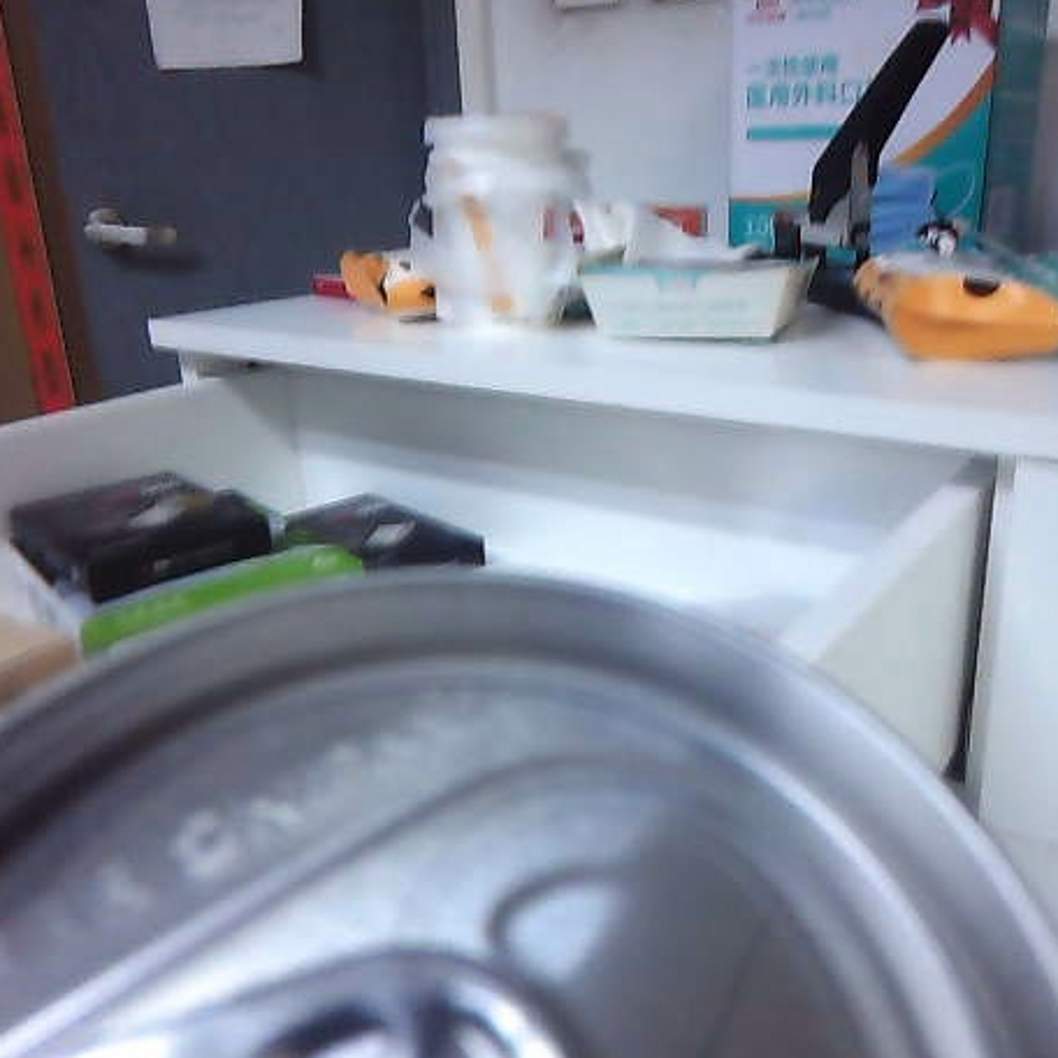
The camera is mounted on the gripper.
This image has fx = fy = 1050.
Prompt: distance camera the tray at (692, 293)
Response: 24.1 inches

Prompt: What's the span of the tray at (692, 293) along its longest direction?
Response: 5.1 inches

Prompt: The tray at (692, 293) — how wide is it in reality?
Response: 1.7 inches

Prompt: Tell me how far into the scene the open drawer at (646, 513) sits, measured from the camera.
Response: 22.6 inches

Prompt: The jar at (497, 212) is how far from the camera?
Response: 25.3 inches

